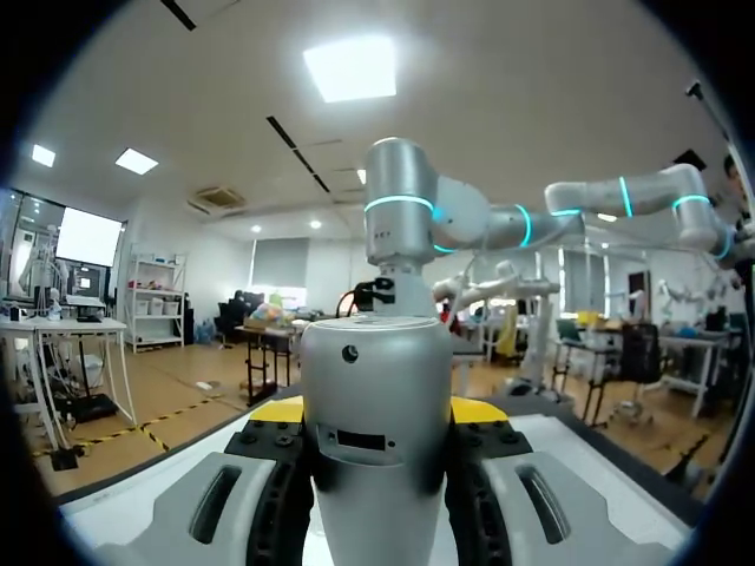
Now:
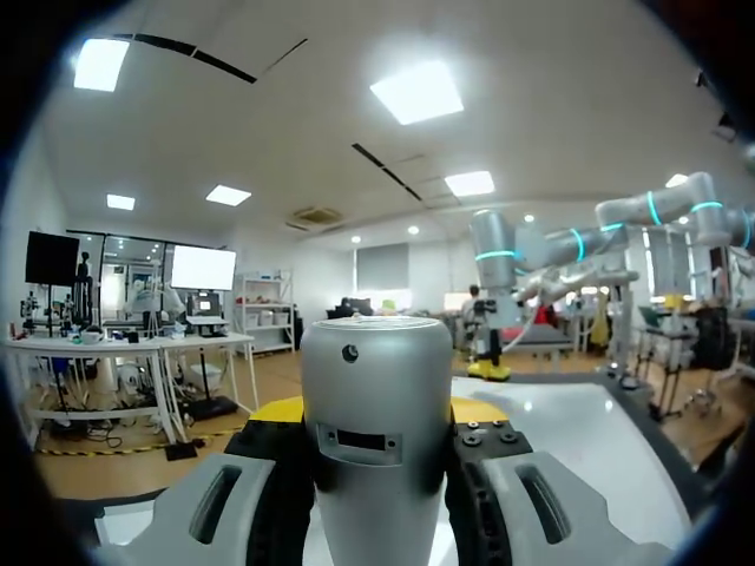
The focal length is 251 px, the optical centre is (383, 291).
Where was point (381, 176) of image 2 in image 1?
[292, 159]
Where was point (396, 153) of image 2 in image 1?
[312, 135]
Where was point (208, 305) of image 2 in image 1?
[88, 283]
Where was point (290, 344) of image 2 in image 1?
[180, 338]
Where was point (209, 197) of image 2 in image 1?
[119, 161]
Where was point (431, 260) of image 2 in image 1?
[331, 258]
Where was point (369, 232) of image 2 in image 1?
[271, 222]
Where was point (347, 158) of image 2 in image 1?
[260, 134]
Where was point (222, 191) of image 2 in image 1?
[131, 156]
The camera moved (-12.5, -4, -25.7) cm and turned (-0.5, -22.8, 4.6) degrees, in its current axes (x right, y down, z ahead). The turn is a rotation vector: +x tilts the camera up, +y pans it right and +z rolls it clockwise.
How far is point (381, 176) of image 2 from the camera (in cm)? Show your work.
In image 1: (292, 159)
Lens distortion: too large to triangulate
Depth ≈ 300.6 cm
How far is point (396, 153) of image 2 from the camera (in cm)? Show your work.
In image 1: (312, 135)
Lens distortion: too large to triangulate
Depth ≈ 248.9 cm
